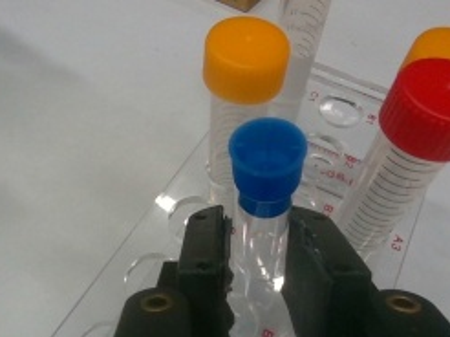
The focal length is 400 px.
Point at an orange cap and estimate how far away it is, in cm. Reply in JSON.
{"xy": [246, 44], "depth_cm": 9.5}
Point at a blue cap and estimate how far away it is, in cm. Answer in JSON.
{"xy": [267, 143], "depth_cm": 6.8}
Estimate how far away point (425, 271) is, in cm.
19.9
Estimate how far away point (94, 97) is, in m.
0.254
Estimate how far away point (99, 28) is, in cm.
29.1
